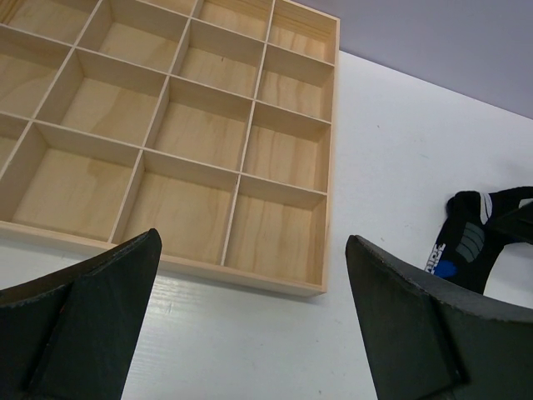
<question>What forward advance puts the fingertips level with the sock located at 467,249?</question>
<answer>16.0 cm.</answer>
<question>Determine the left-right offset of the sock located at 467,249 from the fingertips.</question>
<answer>Right: 28.8 cm.</answer>
